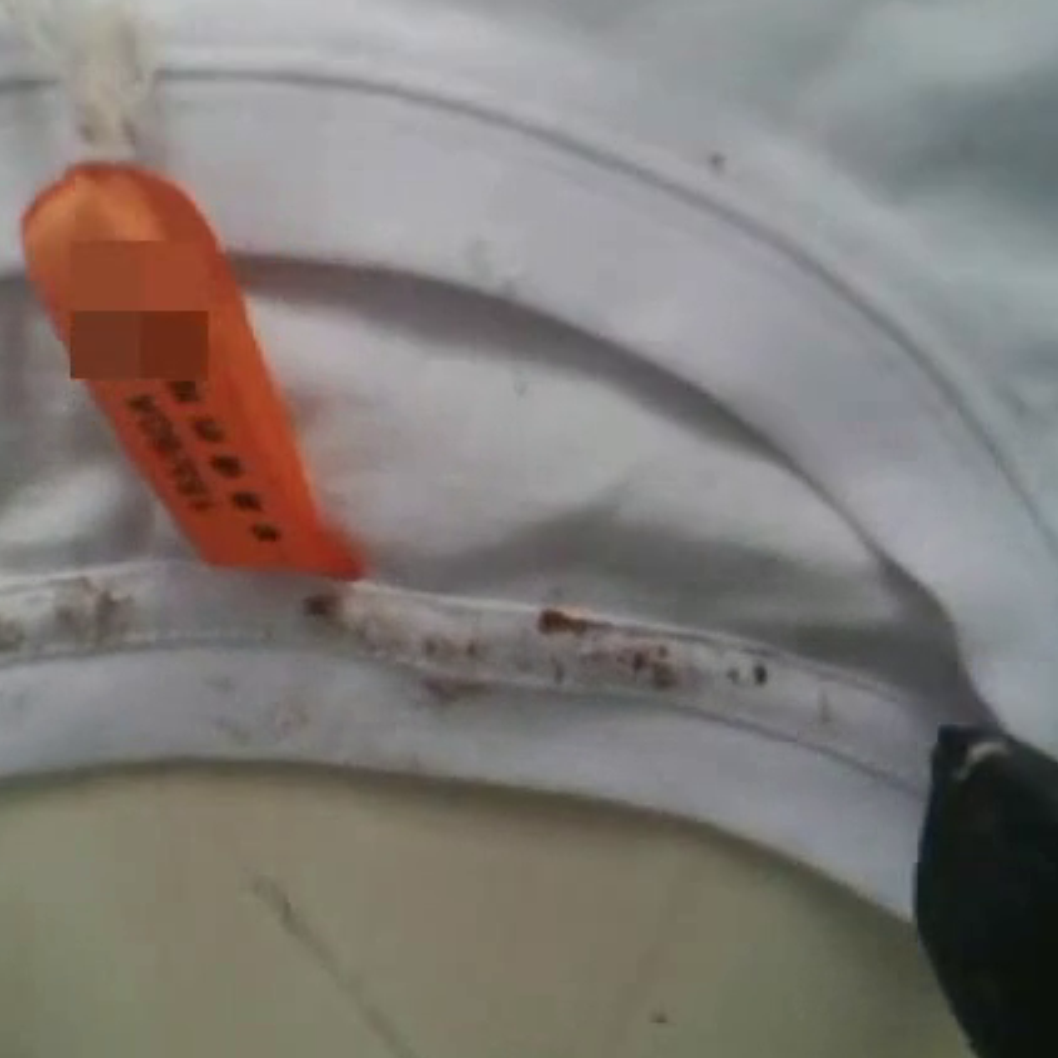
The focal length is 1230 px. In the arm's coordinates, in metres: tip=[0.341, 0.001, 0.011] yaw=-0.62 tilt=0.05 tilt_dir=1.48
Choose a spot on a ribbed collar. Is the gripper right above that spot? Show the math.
Ribbed collar: at (462, 693)
Where the gripper would land: (452, 656)
Error right in the image ≈ 0.001 m
Error up in the image ≈ -0.004 m
Image right, in the arm's axes = (cos(yaw), sin(yaw)) = (cos(-0.62), sin(-0.62)) = (0.814, -0.581)
Image up, in the arm's axes = (-sin(yaw), cos(yaw)) = (0.581, 0.814)
Move = error right · image right + error up · image up = 0.001 · (0.814, -0.581) + (-0.004) · (0.581, 0.814) = (-0.002, -0.004) m
Goal = tip + move = (0.341, 0.001) + (-0.002, -0.004) = (0.339, -0.003) m
Length of the move = √((-0.002)² + (-0.004)²) = 0.004 m
Lined up (within 0.02 m)? 0.004 < 0.02, so yes
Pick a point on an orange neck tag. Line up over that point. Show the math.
Orange neck tag: at (171, 364)
Where the gripper would land: (452, 656)
Error right in the image ≈ -0.030 m
Error up in the image ≈ 0.040 m
Image right, in the arm's axes = (cos(yaw), sin(yaw)) = (cos(-0.62), sin(-0.62)) = (0.814, -0.581)
Image up, in the arm's axes = (-sin(yaw), cos(yaw)) = (0.581, 0.814)
Move = error right · image right + error up · image up = -0.030 · (0.814, -0.581) + 0.040 · (0.581, 0.814) = (-0.001, 0.050) m
Goal = tip + move = (0.341, 0.001) + (-0.001, 0.050) = (0.340, 0.051) m
Length of the move = √((-0.001)² + 0.050²) = 0.050 m
Lined up to begin with (within 0.02 m)? 0.050 ≥ 0.02, so no
